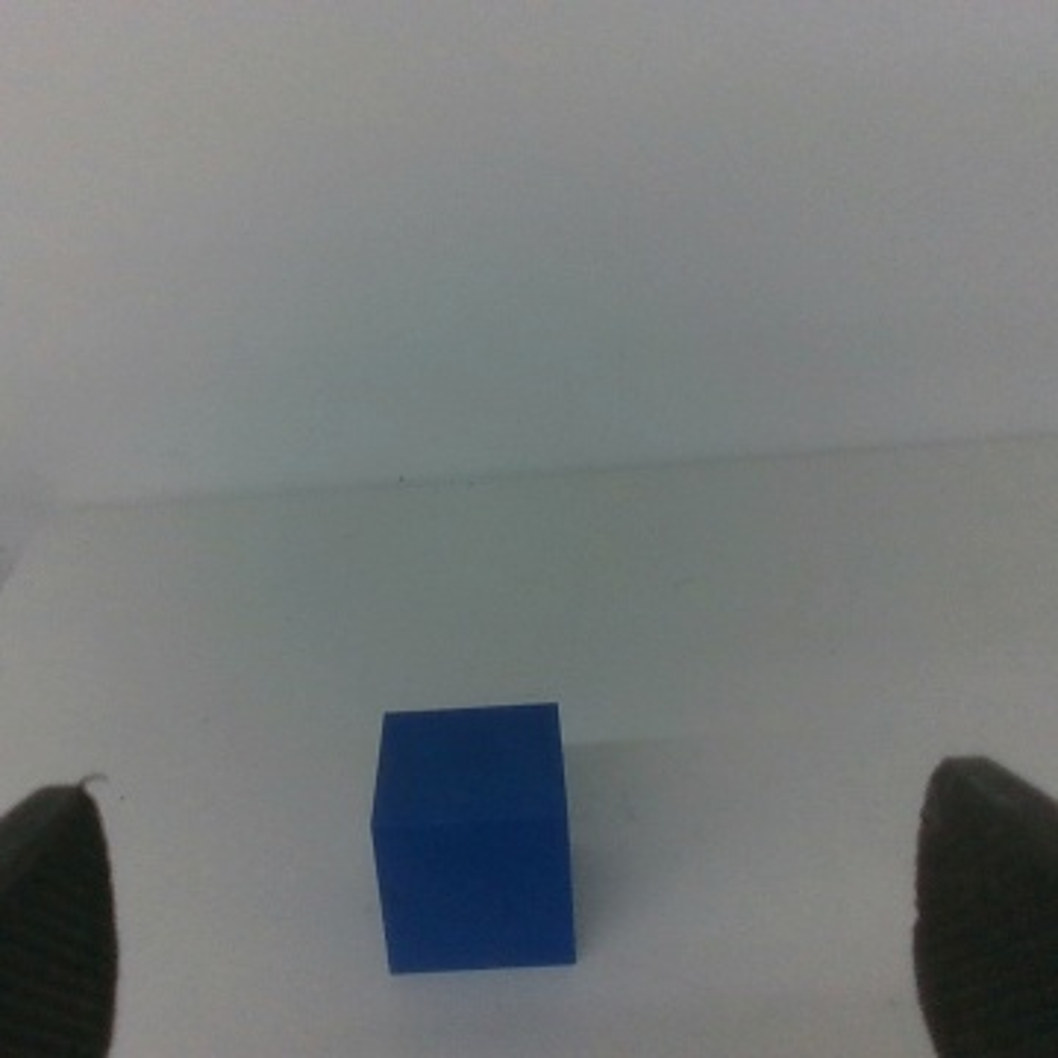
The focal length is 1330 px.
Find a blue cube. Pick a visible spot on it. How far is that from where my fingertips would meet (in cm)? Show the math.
Where the fingertips would meet: pixel (513, 876), depth ≈ 11.9 cm
Blue cube: pixel (474, 794), depth ≈ 34.4 cm
Ahead = object depth − fingertip depth = 34.4 − 11.9 = 22.5 cm
Right of the fingertips ≈ -0.3 cm
Down from the fingertips ≈ 3.8 cm
Straight-line distance = √(ahead² + right² + down²) = √(22.5² + (-0.3)² + 3.8²) = 22.8 cm
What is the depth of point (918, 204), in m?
0.580
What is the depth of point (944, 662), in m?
0.470
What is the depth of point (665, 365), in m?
0.611
